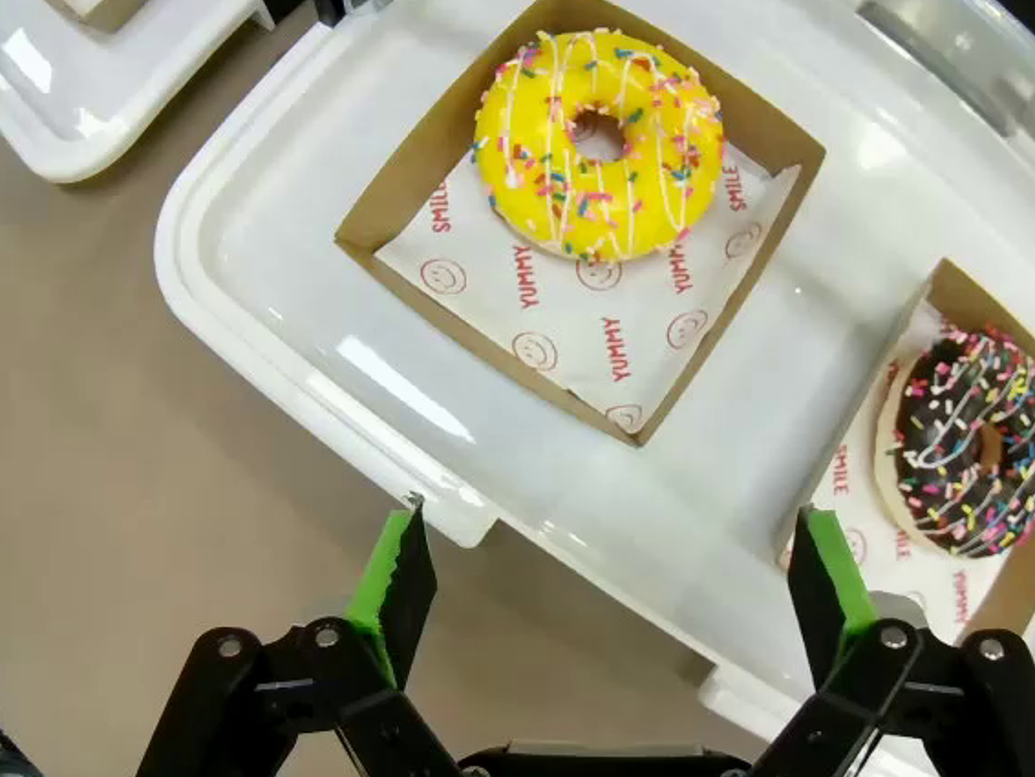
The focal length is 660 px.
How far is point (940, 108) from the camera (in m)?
0.279
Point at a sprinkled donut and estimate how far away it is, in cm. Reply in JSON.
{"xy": [968, 432], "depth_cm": 22.3}
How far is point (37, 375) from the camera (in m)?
0.230
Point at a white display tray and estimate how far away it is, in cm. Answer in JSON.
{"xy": [668, 523], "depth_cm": 23.9}
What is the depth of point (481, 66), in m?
0.234
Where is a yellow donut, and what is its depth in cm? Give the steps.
Pixel: (586, 209)
Opposite edges: (482, 108), (714, 185)
Size in pixels = sqrt((714 - 482)^2 + (185 - 108)^2) = 244 px
Actual size ≈ 9.0 cm
Distance from the camera = focal length * actual size / size in pixels = 660 * 9.0 / 244 = 24.3 cm
